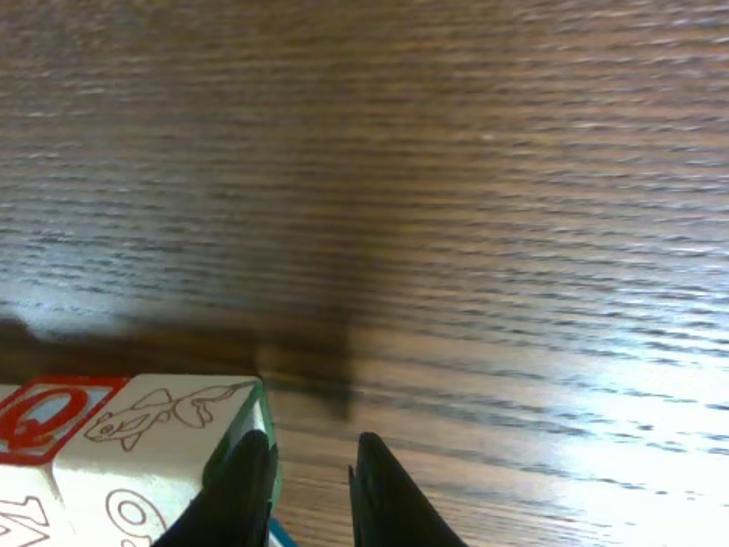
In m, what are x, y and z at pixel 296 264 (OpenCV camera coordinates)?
(-0.013, -0.002, 0.095)

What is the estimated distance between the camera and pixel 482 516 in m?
0.110

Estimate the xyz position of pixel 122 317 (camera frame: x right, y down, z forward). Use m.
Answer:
(-0.053, 0.010, 0.106)

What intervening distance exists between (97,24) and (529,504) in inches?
4.90

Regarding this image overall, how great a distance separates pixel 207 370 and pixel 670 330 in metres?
0.088

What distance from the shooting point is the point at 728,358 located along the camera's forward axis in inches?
3.56

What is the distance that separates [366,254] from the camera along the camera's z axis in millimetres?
93

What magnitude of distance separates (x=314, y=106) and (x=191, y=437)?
6.3 cm

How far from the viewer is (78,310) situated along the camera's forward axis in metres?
0.107

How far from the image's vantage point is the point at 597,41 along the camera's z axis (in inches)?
2.99

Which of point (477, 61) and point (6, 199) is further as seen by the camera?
point (6, 199)

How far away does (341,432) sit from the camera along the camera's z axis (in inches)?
4.25

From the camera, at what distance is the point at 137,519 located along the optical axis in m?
0.086

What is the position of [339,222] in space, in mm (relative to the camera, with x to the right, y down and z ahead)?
(-5, -9, 91)

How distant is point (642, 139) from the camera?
0.080 m

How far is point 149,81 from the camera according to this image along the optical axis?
0.086 m

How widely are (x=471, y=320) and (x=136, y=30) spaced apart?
7.9 cm

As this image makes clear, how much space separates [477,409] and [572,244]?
0.036 m

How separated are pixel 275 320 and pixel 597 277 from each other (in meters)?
0.058
